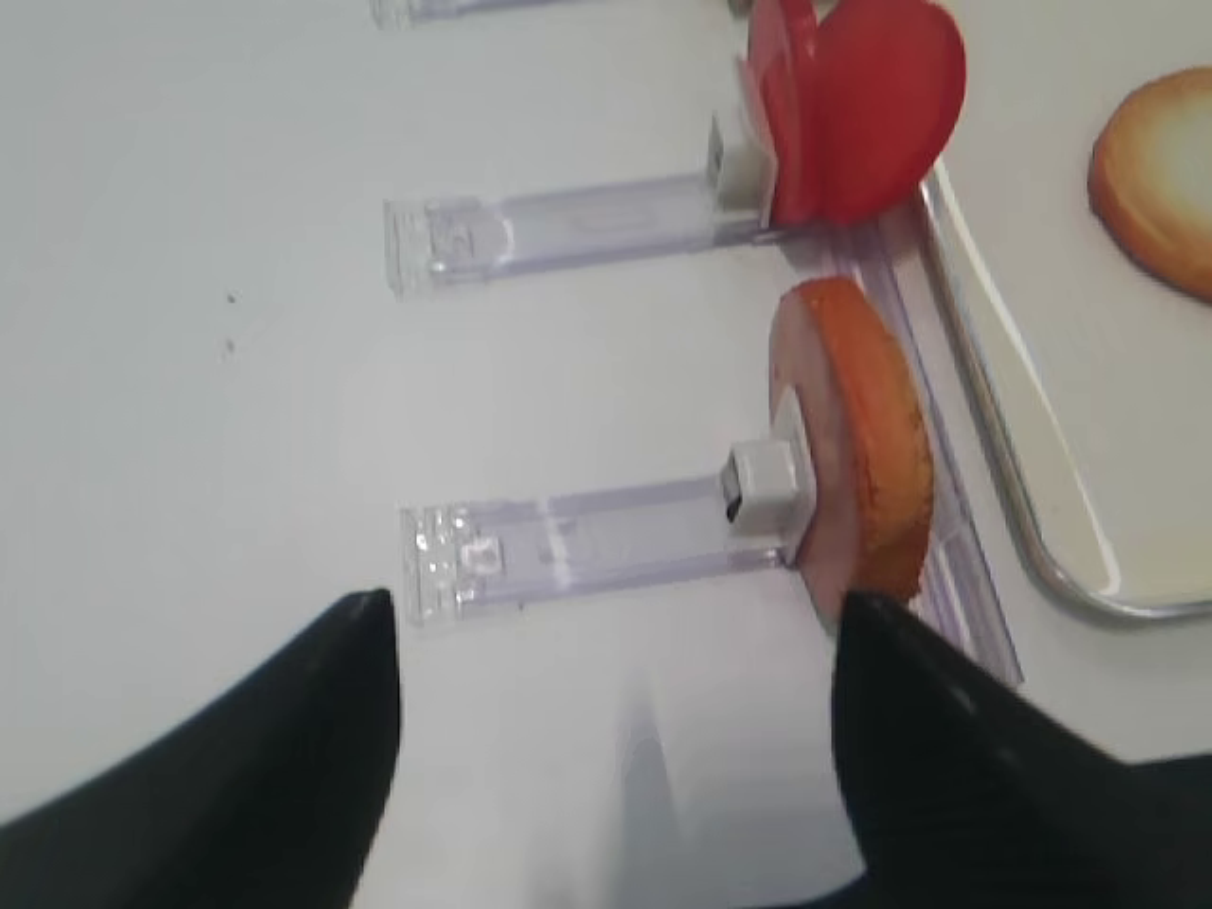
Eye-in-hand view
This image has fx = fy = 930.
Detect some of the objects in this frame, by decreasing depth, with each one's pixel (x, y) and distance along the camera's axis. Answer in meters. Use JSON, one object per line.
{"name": "clear plastic rail", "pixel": [430, 245], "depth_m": 0.368}
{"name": "round brown cookie", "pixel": [1150, 175], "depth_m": 0.350}
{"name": "white tray", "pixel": [1089, 377], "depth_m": 0.334}
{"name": "clear plastic rail", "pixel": [463, 561], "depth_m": 0.313}
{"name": "orange brown round disc", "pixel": [851, 377], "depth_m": 0.229}

